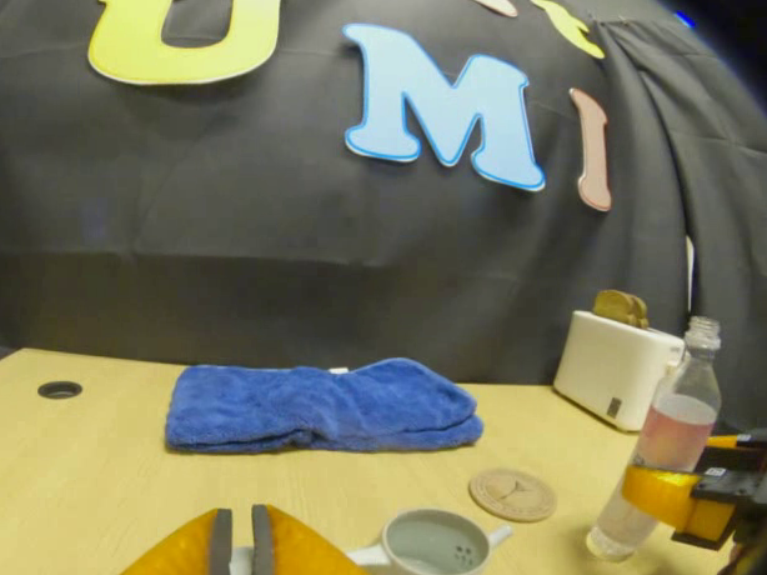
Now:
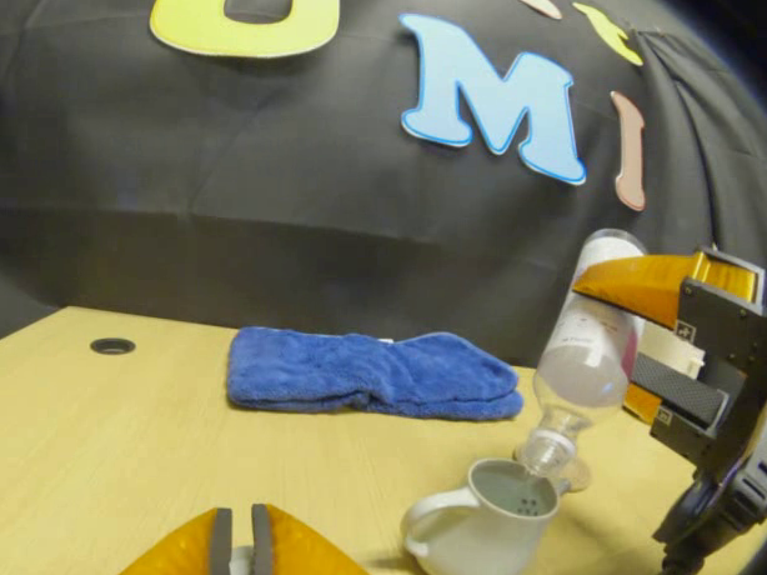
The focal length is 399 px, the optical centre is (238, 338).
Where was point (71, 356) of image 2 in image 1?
[21, 400]
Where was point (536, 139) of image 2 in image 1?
[490, 146]
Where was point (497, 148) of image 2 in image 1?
[448, 159]
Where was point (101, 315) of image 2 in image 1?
[53, 357]
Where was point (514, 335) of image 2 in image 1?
[473, 356]
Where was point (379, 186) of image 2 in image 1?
[323, 211]
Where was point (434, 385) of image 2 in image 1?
[382, 417]
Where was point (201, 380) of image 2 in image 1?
[142, 423]
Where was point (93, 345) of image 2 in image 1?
[41, 389]
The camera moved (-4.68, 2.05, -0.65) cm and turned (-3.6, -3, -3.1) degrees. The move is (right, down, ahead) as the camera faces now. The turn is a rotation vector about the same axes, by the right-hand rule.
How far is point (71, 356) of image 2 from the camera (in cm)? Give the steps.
Same point in image 1: (21, 400)
Lens distortion: too large to triangulate
Depth by eye ≈ 45.9 cm
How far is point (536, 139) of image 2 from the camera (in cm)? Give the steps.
Same point in image 1: (490, 146)
Lens distortion: too large to triangulate
Depth by eye ≈ 46.4 cm
